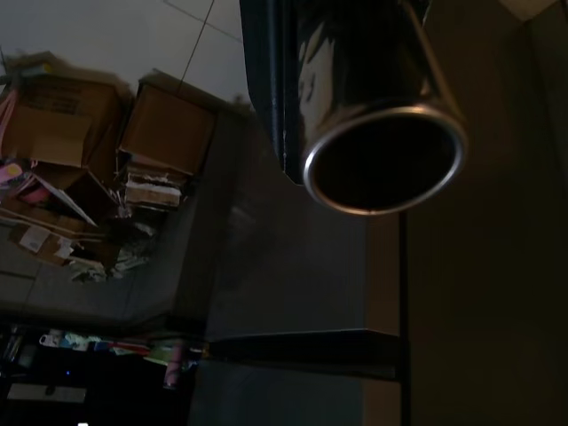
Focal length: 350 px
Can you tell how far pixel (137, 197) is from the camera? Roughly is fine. 112 cm
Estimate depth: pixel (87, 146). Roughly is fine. 107 cm
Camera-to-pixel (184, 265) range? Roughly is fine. 99 cm
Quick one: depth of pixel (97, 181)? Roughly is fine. 112 cm
